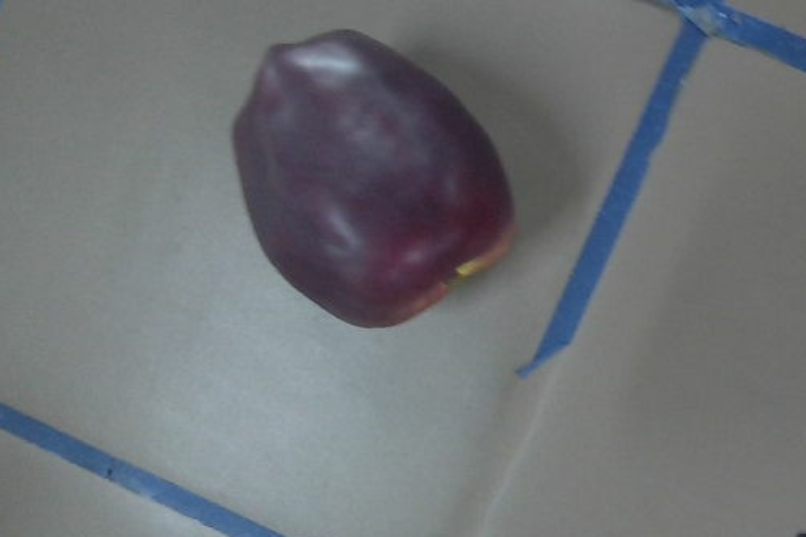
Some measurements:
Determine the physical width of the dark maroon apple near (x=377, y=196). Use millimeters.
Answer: I'd say 77 millimeters.
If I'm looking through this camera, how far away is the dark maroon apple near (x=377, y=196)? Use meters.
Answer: Roughly 0.223 meters from the viewpoint.
